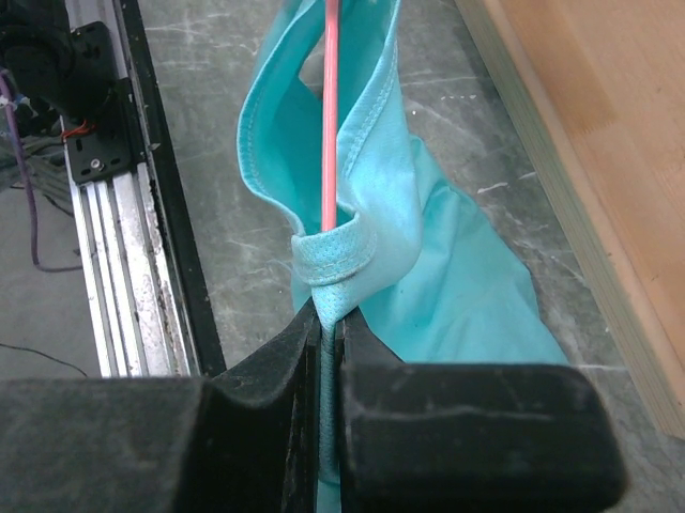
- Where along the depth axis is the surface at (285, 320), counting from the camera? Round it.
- Relative to the camera, the surface at (285, 320) sits at a depth of 41 cm.
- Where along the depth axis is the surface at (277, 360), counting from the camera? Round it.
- Relative to the camera, the surface at (277, 360) sits at a depth of 9 cm.
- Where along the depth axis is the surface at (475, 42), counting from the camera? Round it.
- Relative to the camera, the surface at (475, 42) sits at a depth of 45 cm.
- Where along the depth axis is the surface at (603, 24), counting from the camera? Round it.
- Relative to the camera, the surface at (603, 24) sits at a depth of 44 cm.
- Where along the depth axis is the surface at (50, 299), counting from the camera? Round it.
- Relative to the camera, the surface at (50, 299) sits at a depth of 102 cm.
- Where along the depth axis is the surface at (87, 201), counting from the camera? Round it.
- Relative to the camera, the surface at (87, 201) sits at a depth of 46 cm.
